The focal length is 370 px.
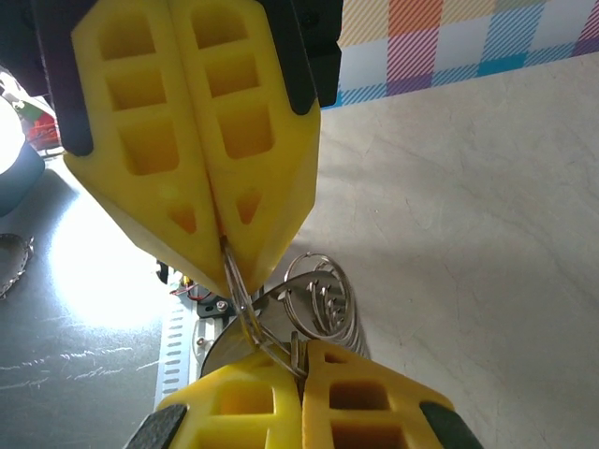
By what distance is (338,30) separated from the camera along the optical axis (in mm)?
121

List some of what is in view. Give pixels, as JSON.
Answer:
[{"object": "keyring", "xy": [240, 297]}, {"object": "keys", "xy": [323, 299]}]

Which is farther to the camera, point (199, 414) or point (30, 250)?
point (30, 250)

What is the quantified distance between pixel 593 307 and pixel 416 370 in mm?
206

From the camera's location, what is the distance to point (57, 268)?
0.56 m

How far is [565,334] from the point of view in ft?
1.26

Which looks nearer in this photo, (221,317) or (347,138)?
(221,317)

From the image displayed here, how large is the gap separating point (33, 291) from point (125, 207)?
0.60 m

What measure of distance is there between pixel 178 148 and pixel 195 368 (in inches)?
16.52

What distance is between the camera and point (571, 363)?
0.37 metres

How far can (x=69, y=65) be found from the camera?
7.0cm

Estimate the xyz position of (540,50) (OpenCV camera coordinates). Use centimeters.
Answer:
(45.5, -32.4, 67.6)

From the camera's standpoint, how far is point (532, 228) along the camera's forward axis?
0.46 meters

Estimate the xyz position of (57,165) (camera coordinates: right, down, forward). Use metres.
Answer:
(-0.455, -0.116, 0.698)

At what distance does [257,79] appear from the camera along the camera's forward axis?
7.6 cm

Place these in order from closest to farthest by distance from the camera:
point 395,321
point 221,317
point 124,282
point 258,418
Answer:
point 258,418 < point 395,321 < point 221,317 < point 124,282

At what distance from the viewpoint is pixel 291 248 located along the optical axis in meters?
0.51
